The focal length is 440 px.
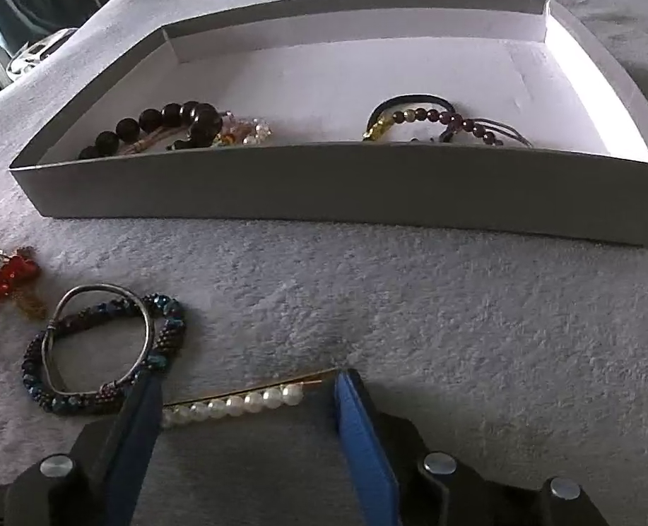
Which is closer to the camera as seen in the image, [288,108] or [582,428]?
[582,428]

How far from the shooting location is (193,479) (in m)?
0.102

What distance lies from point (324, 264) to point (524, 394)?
3.07 inches

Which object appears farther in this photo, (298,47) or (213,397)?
(298,47)

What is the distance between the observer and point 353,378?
10.8 centimetres

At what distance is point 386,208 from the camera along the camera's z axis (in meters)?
0.150

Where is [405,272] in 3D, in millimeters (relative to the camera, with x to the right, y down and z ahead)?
(27, 3, 142)

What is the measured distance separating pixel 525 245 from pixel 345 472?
0.097 metres

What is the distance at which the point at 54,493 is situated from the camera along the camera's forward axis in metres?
0.055

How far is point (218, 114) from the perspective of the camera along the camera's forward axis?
0.201 metres

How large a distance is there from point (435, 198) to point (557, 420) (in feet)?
0.262

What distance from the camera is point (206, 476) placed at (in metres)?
0.102

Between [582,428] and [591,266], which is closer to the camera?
[582,428]

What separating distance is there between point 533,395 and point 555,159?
69 millimetres

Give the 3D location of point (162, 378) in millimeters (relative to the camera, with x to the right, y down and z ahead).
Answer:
(-50, 36, 126)

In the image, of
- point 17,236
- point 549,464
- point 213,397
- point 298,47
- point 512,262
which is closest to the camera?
point 549,464

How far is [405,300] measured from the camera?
0.135 metres

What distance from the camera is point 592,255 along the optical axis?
0.135 meters

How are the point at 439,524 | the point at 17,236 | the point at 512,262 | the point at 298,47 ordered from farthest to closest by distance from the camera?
1. the point at 298,47
2. the point at 17,236
3. the point at 512,262
4. the point at 439,524

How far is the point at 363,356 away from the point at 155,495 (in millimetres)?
70

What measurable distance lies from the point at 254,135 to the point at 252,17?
5.80 inches

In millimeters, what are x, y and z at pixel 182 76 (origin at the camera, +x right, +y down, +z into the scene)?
(-100, -140, 290)

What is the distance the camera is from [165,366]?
129 millimetres
